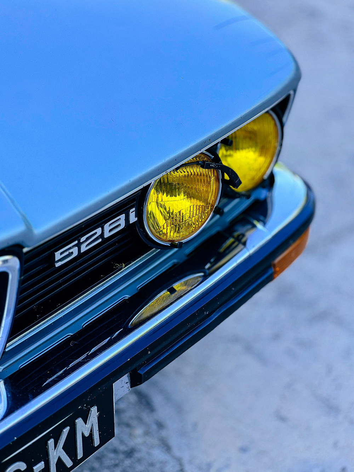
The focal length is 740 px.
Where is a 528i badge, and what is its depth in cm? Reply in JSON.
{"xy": [93, 238], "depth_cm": 101.9}
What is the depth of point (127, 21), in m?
1.170
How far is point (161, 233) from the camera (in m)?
1.109
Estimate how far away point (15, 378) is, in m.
1.001
